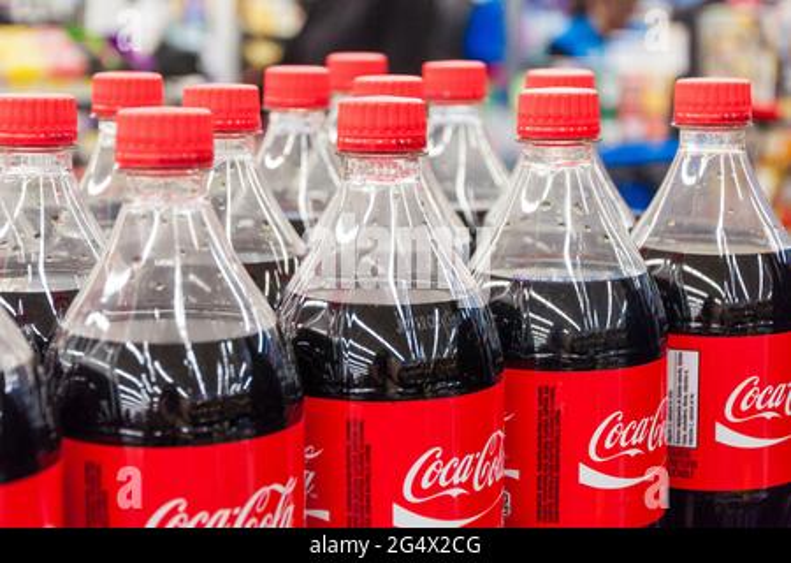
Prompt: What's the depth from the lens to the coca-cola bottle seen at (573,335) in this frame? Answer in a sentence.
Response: I'd say 28.5 in.

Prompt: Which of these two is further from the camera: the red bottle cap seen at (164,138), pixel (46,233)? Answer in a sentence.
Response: Pixel (46,233) is further away.

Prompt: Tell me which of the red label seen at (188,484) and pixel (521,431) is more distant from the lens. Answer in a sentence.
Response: I'd go with pixel (521,431).

